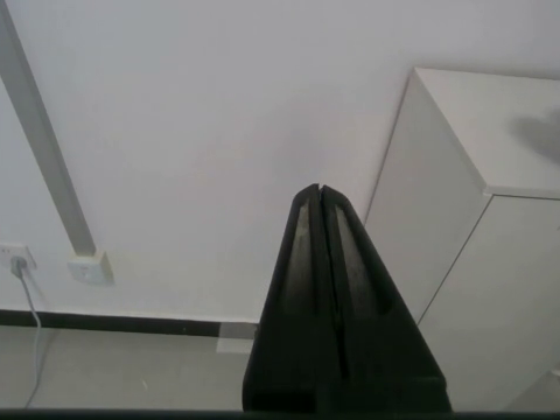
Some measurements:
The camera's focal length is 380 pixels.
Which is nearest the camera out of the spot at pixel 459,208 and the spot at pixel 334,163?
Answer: The spot at pixel 459,208
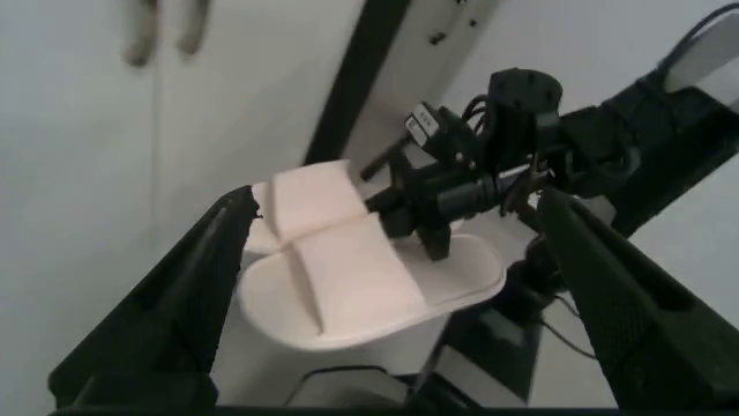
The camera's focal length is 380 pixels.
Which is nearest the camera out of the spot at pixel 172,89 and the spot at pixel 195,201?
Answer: The spot at pixel 172,89
